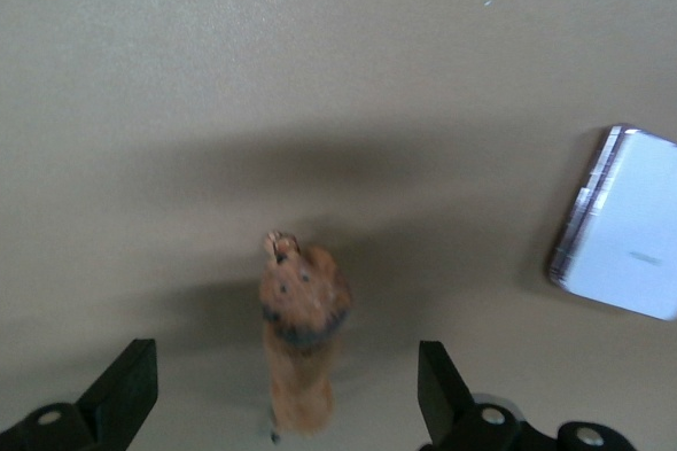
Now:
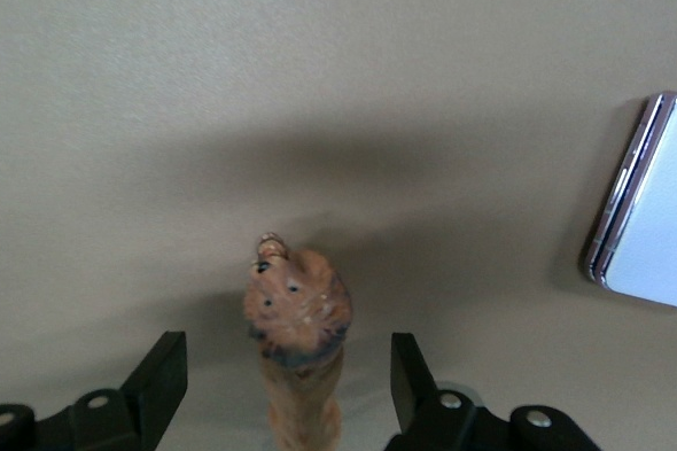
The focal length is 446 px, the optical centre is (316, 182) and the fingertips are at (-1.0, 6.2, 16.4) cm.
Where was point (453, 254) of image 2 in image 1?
[437, 253]
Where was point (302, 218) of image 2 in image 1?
[305, 219]
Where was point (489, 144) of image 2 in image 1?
[472, 158]
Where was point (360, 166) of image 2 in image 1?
[359, 174]
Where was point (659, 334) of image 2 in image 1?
[610, 333]
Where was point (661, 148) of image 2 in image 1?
[616, 172]
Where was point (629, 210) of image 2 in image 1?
[589, 224]
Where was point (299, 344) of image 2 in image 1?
[310, 324]
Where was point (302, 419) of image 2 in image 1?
[302, 392]
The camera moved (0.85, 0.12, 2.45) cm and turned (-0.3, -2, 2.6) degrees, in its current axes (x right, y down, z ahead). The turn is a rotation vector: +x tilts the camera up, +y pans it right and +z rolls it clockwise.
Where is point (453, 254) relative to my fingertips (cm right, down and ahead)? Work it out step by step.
Match in image 1: (437, 253)
Lens distortion: small
Corrected for the turn = (437, 253) rotated by (0.3, 2, -2.6) degrees = (457, 245)
Parallax in y = 245 - 254 = -9 px, too small to triangulate
Depth by eye: about 19.8 cm
Right of the camera = (x - centre x) * depth / focal length = (453 - 316) * 19.8 / 446 = 6.1 cm
Down from the camera = (y - centre y) * depth / focal length = (254 - 182) * 19.8 / 446 = 3.2 cm
Offset = (right, down, depth) - fingertips = (6.1, 3.2, 19.8) - (-1.0, 6.2, 16.4) = (7.1, -3.0, 3.4) cm
Would closing now pinch that exact spot? no
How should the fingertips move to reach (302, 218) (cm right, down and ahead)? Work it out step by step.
Match in image 1: (305, 219)
Lens distortion: small
Corrected for the turn = (305, 219) rotated by (0.3, 2, -2.6) degrees = (322, 217)
Parallax in x = 322 - 302 = 20 px
Pixels from centre = 322 - 316 = 6 px
Depth = (focal length * move right - pixels from centre * move ahead) / parallax = (446 * 0.85 - 6 * 2.45) / 20 = (379.1 - 14.7) / 20 = 364.4 / 20 = 18.2 cm
Right of the camera = (x - centre x) * depth / focal length = (302 - 316) * 18.2 / 446 = -0.6 cm
Down from the camera = (y - centre y) * depth / focal length = (218 - 182) * 18.2 / 446 = 1.5 cm
Offset = (right, down, depth) - fingertips = (-0.6, 1.5, 18.2) - (-1.0, 6.2, 16.4) = (0.4, -4.7, 1.8) cm
Would closing now pinch that exact spot? no
